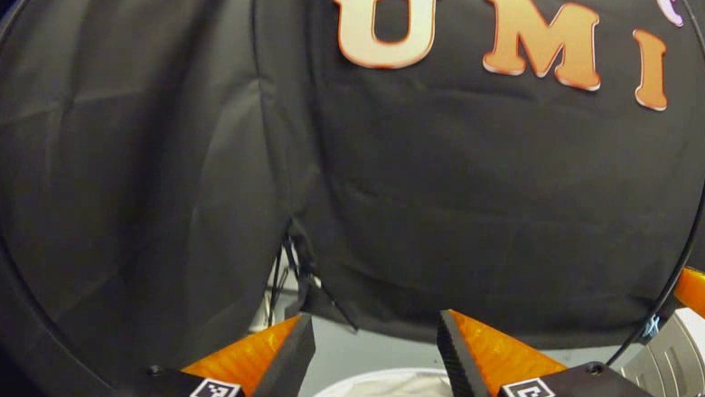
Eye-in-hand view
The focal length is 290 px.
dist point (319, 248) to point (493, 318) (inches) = 30.4
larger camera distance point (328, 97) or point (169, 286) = point (328, 97)
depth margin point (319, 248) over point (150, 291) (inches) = 19.7
